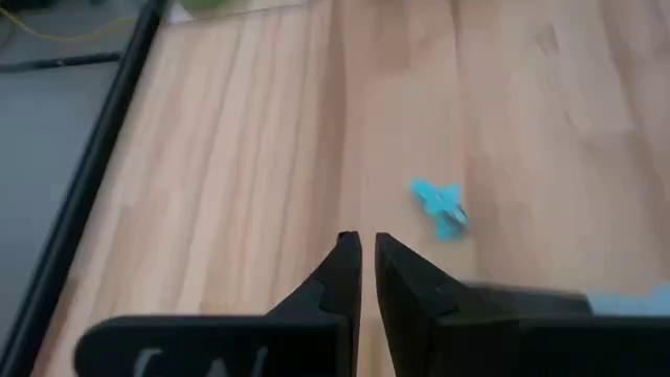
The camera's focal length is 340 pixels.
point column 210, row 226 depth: 32.6 centimeters
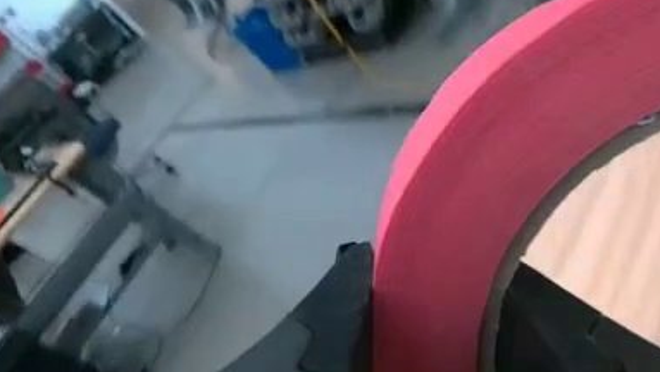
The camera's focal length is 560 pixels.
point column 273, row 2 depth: 346.1 centimeters
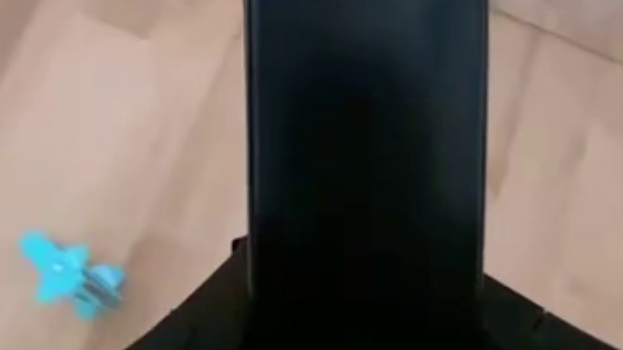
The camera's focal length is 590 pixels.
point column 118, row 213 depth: 32.0 centimeters
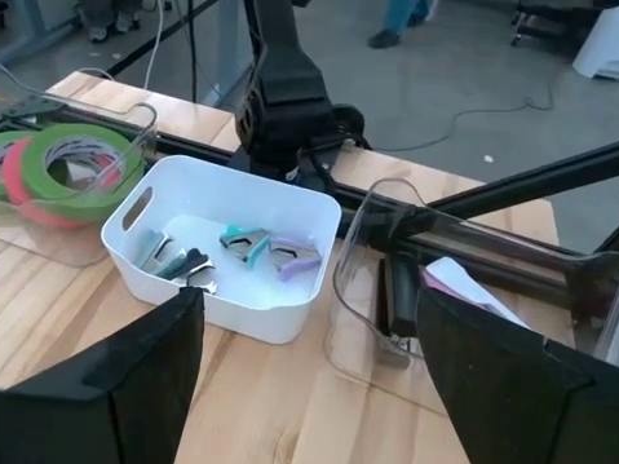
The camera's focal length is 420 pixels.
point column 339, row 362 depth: 38.8 centimeters
